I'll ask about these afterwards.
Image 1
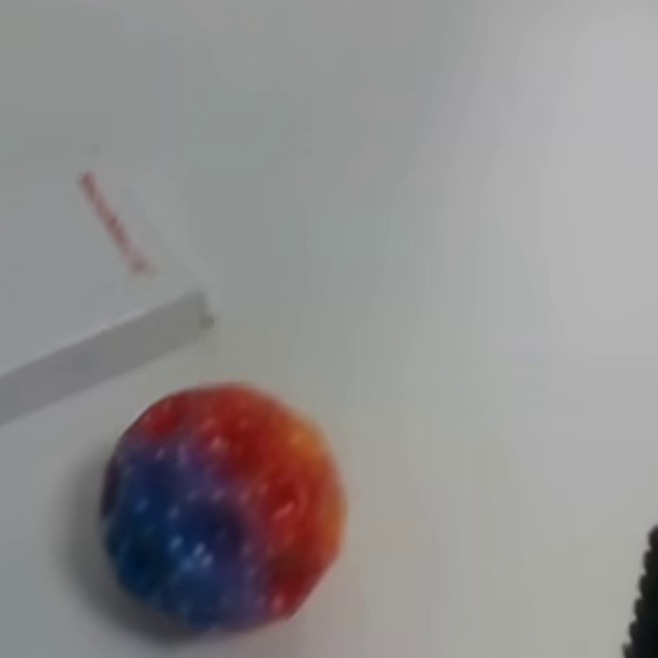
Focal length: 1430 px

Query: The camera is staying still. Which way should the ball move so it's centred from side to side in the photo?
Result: Right.
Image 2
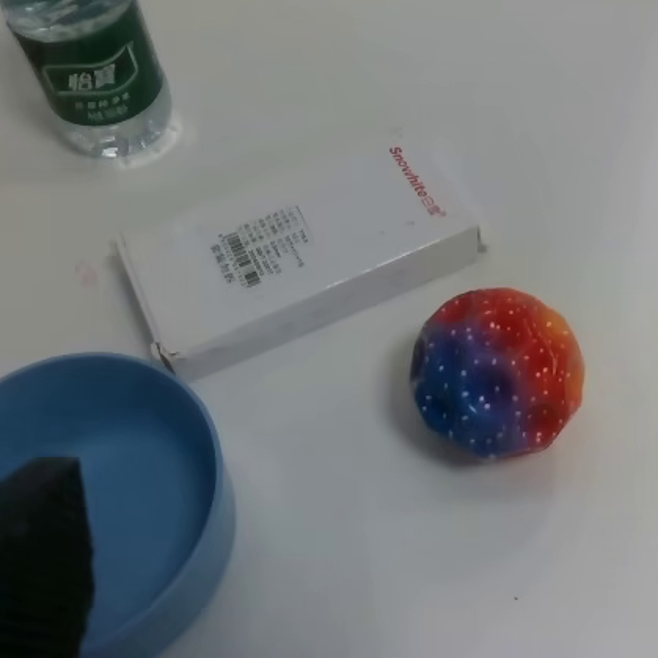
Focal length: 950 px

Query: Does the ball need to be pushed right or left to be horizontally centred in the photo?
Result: Left.
